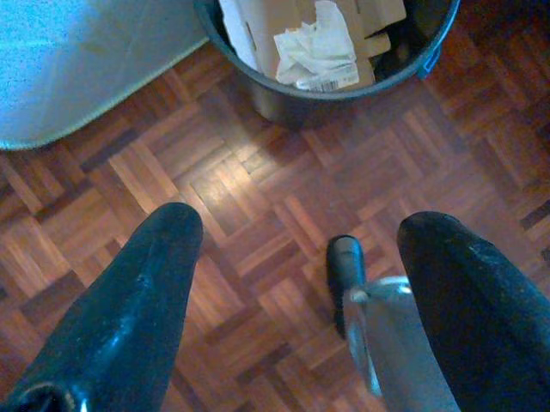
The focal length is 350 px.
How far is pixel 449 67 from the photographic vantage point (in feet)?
2.062

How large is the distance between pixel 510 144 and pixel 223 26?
0.542 meters

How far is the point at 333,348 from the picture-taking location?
63.2cm

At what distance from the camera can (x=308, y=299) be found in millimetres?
634

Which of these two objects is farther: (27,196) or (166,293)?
(27,196)

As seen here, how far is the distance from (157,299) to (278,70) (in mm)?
446

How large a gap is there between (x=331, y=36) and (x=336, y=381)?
572 mm

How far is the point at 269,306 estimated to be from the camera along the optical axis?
638 mm

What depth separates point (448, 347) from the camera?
0.254 feet

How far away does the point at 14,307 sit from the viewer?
63.6 cm

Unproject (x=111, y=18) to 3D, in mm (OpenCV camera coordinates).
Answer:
(-201, -228, 423)

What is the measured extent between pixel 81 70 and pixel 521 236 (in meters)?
0.771

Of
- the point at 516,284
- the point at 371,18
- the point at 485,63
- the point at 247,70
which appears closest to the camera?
the point at 516,284

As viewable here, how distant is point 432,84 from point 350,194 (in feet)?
0.814

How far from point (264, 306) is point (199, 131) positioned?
1.110 feet

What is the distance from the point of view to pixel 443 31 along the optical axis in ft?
1.227

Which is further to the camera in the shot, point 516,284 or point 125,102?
point 125,102

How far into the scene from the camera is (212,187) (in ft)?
2.091

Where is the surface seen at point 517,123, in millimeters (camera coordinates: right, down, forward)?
(435, -150, 631)

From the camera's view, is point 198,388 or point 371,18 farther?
point 198,388

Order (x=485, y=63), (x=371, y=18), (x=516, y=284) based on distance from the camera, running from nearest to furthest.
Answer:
(x=516, y=284), (x=371, y=18), (x=485, y=63)

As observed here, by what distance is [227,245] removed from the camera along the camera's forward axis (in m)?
0.638

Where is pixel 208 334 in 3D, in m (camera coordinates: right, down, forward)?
(-0.126, 0.234, 0.638)
